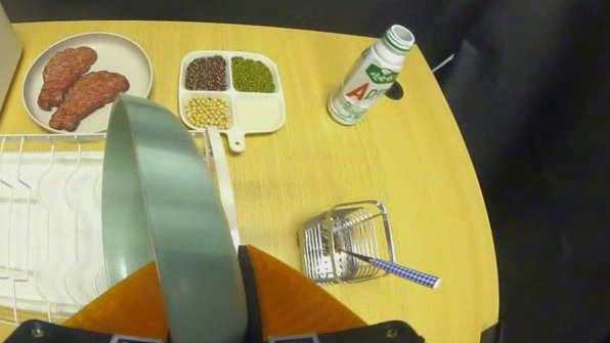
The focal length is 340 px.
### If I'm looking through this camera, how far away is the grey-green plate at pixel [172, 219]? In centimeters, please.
The grey-green plate at pixel [172, 219] sits about 9 cm away.

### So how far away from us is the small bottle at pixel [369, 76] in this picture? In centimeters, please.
The camera is 42 cm from the small bottle at pixel [369, 76].

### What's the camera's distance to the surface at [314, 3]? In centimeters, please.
Somewhere near 64 cm.

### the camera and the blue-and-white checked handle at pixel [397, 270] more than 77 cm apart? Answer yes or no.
no

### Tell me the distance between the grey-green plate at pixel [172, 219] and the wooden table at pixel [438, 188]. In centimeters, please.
52 cm

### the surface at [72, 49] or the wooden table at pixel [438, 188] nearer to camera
The surface at [72, 49] is nearer.

